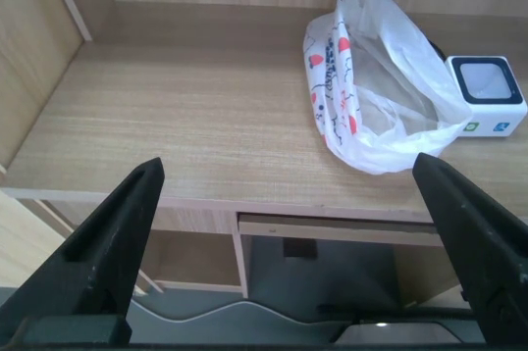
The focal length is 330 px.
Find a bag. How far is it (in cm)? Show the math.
Location: (375, 96)
Edges: (314, 117), (435, 51)
Apparent size = sqrt((435 - 314)^2 + (117 - 51)^2) = 138 px
Real size: about 20.1 cm
Distance = focal length * real size / apparent size = 330 * 20.1 / 138 = 48.1 cm
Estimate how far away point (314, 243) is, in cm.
108.4
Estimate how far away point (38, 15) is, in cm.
46.7
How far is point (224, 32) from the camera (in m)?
0.59
